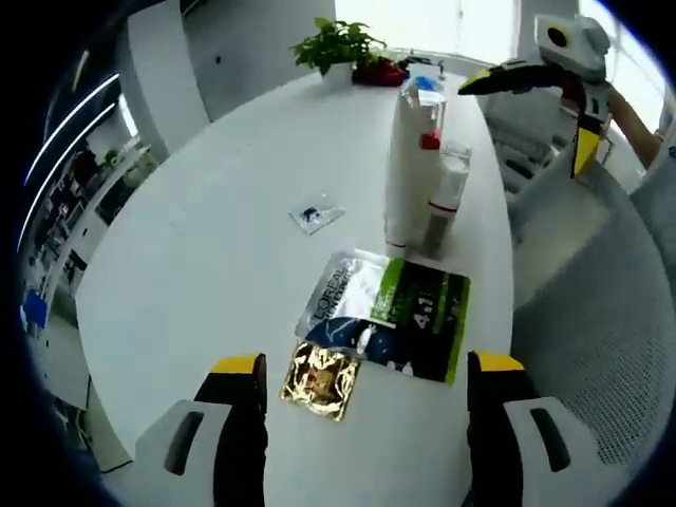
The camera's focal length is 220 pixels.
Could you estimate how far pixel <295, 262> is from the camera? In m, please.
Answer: Approximately 0.261 meters.
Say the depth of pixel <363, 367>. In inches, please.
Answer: Approximately 7.5 inches.
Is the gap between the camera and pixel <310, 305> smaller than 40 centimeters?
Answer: Yes.
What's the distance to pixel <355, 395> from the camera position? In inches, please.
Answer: Approximately 6.9 inches.
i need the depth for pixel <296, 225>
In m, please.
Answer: Approximately 0.294 meters.
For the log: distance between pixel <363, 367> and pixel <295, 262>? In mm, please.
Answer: Approximately 144 millimeters.
